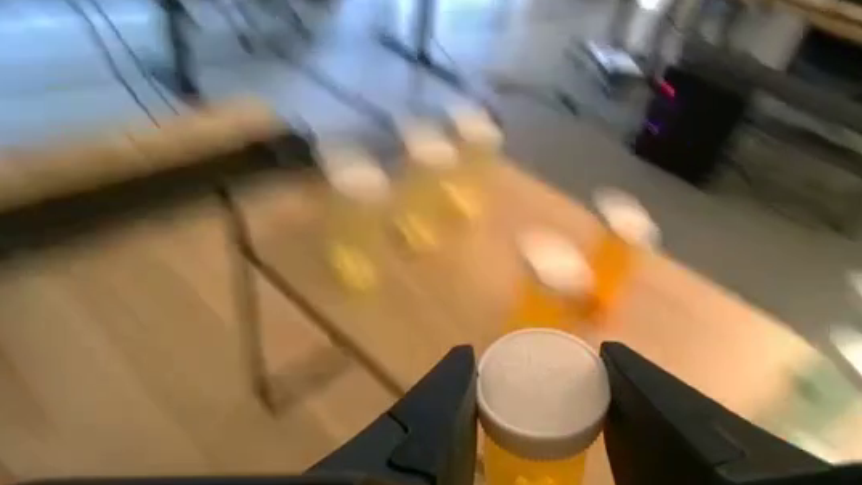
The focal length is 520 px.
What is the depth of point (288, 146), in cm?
59.5
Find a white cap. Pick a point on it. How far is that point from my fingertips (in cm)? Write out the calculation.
Where the fingertips would meet: at (542, 364), depth: about 10.9 cm
White cap: at (543, 383), depth: about 9.6 cm
Ahead = object depth - fingertip depth = 9.6 - 10.9 = -1.3 cm
Right of the fingertips: about -0.1 cm
Down from the fingertips: about 0.1 cm
Total distance = sqrt(ahead^2 + right^2 + down^2) = sqrt((-1.3)^2 + (-0.1)^2 + 0.1^2) = 1.3 cm
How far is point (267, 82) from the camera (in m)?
2.592
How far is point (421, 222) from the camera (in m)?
0.296
